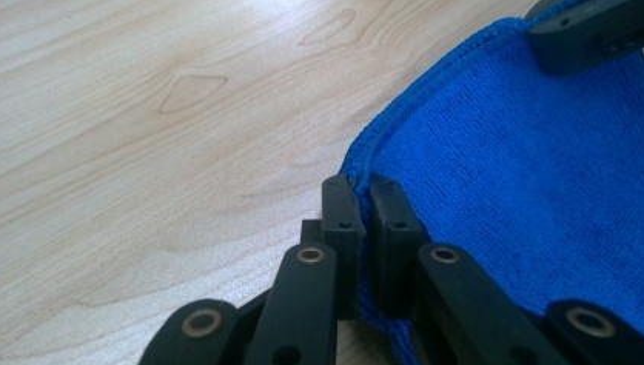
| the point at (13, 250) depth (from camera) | 0.11 metres |
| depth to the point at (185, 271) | 0.11 metres |
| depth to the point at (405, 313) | 0.08 metres |
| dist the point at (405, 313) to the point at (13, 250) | 0.13 metres |
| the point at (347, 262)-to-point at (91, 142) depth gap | 0.05 metres |
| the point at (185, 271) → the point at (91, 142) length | 0.06 metres |
